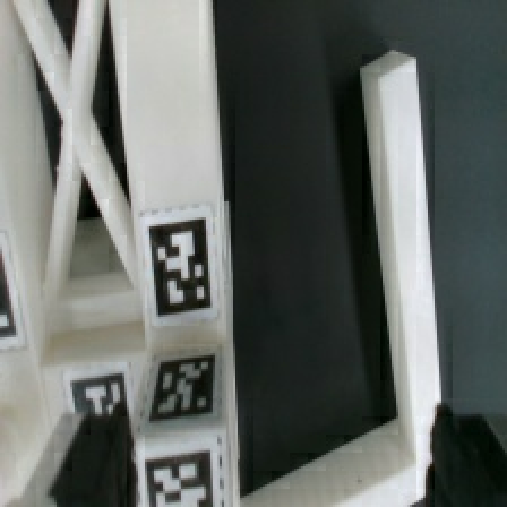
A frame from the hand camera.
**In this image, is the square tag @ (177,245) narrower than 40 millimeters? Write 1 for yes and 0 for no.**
1

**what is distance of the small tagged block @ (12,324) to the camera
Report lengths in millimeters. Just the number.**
142

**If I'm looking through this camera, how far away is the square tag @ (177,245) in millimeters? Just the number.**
133

